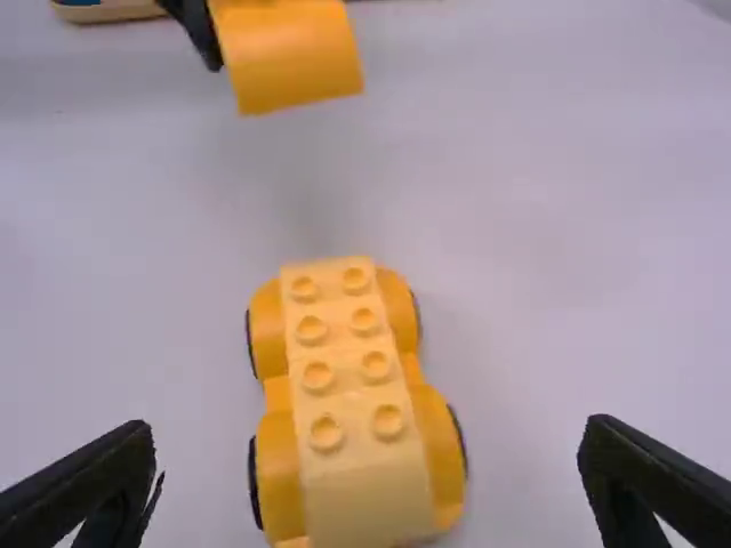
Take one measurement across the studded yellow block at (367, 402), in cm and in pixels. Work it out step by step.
Actual span ≈ 5.3 cm
Endpoints: (268, 407), (442, 399)
Span in the image = √((442 - 268)² + (407 - 399)²) = 174 px
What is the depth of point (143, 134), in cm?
27.3
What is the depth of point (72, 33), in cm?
35.9
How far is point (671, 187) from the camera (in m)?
0.251
